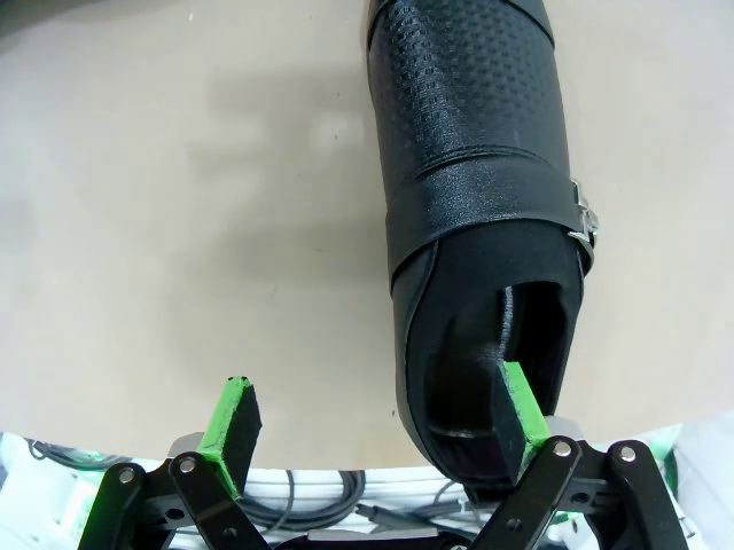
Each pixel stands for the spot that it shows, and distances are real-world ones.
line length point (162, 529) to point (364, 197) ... 16.3cm
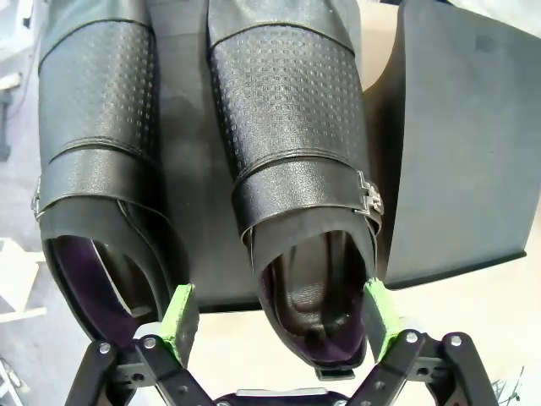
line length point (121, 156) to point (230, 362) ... 29.4cm
